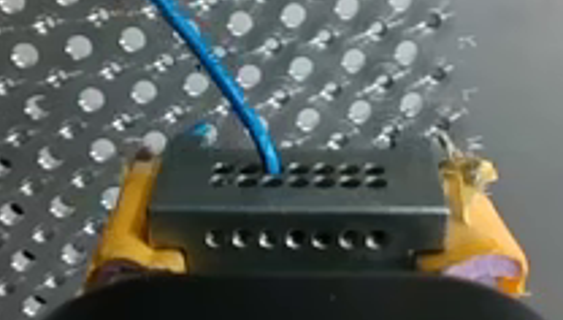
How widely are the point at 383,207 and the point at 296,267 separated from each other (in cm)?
1.6

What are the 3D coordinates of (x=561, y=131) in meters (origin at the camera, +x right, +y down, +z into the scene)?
(0.119, -0.012, 0.343)

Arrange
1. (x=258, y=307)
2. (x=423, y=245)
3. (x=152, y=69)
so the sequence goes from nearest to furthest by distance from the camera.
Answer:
(x=258, y=307) < (x=423, y=245) < (x=152, y=69)

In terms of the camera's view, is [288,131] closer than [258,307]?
No

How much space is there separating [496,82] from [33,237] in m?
0.199

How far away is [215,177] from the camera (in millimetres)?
125

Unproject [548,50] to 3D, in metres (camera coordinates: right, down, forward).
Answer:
(0.109, -0.045, 0.332)

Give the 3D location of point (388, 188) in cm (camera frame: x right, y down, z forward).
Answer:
(1.6, 0.4, 12.2)

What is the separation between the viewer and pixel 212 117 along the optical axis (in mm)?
319

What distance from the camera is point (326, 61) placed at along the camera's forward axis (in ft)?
1.083

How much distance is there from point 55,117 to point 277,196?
214 mm

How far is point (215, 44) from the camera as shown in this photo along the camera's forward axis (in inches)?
12.71

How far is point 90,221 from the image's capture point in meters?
0.329

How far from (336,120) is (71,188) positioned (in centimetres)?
11.0

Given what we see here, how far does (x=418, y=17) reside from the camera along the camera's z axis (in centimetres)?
32.7

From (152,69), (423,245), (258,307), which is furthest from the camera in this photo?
(152,69)

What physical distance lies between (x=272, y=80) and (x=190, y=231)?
0.216 m

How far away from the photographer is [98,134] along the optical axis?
318 mm

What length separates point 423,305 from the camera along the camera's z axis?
0.279 feet

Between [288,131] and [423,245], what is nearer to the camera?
[423,245]

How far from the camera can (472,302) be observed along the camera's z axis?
8.6 centimetres

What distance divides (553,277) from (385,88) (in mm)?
117
